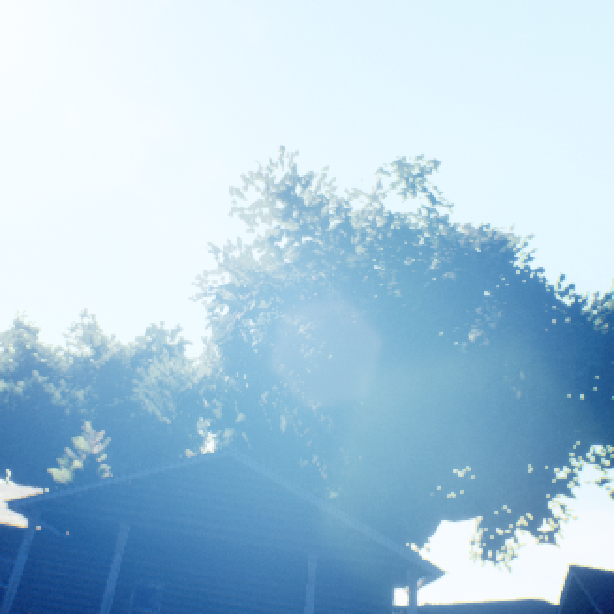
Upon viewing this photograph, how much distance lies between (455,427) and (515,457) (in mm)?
4098

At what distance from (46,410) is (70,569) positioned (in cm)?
4200

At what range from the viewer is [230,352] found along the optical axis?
32.8 meters

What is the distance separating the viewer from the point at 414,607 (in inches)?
609

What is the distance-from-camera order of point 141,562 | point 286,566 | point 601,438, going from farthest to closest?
point 601,438 → point 141,562 → point 286,566

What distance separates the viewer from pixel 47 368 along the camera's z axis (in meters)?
69.5

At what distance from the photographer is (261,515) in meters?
16.2

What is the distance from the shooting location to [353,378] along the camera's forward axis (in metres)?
36.2

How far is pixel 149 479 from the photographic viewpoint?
16.5 meters

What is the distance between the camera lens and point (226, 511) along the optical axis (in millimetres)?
16211

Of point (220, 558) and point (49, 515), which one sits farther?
point (220, 558)

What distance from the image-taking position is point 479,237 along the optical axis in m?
36.6

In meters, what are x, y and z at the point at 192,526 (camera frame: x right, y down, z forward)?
(-3.11, 5.78, 15.97)

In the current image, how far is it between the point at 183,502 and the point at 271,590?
5.77 m

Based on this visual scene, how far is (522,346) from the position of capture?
3648cm

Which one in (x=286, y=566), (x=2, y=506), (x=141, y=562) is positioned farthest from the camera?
(x=2, y=506)

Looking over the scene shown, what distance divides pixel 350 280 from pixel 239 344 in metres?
7.46

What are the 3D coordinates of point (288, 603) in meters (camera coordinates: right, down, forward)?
(-0.73, 9.43, 19.80)

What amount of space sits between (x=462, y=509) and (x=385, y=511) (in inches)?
301

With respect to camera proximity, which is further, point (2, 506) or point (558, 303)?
point (558, 303)

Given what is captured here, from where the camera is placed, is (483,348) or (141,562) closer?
(141,562)

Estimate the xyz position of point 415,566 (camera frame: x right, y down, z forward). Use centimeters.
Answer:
(262, 648, 1592)

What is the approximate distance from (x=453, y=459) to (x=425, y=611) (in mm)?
21685
